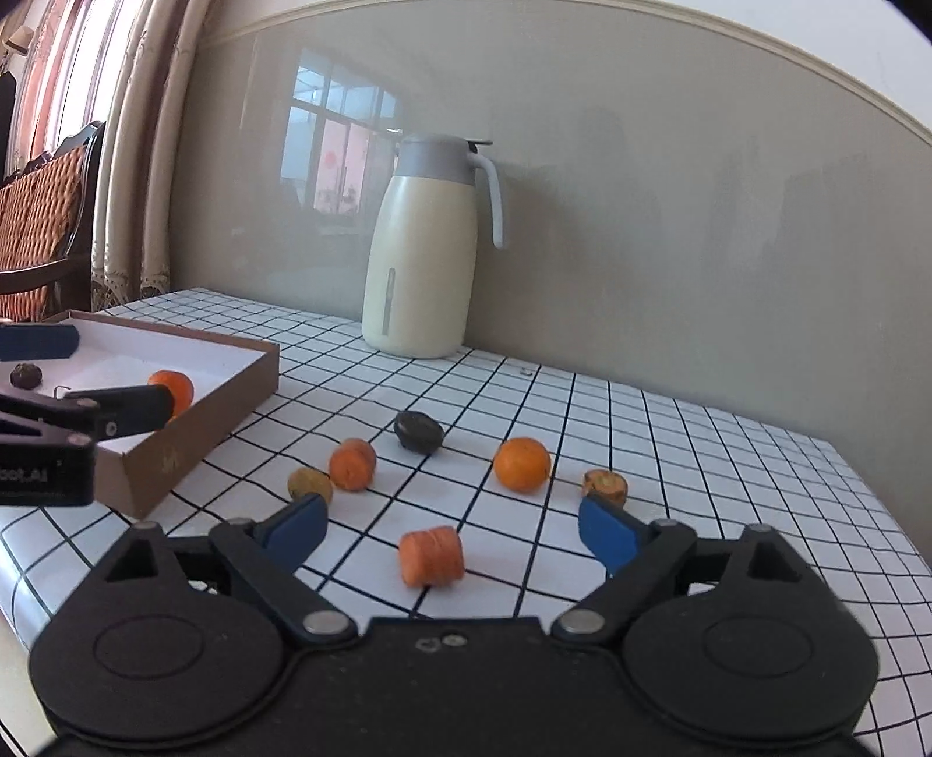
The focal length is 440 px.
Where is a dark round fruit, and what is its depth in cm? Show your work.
Position in the image: (419, 432)
Endpoints: (394, 421), (442, 442)
Size in pixels = √((442 − 394)² + (442 − 421)²) = 52 px
Actual size ≈ 3.9 cm
Distance from the camera = focal length × actual size ÷ size in pixels = 440 × 3.9 ÷ 52 = 33.0 cm
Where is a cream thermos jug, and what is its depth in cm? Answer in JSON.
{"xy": [422, 258], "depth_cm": 47.3}
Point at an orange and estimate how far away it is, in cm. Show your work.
Position in the image: (522, 461)
Endpoints: (497, 451), (548, 477)
Size in pixels = √((548 − 497)² + (477 − 451)²) = 57 px
Actual size ≈ 4.0 cm
Distance from the camera = focal length × actual size ÷ size in pixels = 440 × 4.0 ÷ 57 = 30.9 cm
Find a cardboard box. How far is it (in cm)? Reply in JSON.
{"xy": [221, 356], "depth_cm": 37.6}
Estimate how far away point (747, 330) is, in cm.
48.5
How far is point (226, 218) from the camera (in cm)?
67.8
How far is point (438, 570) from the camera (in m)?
0.20
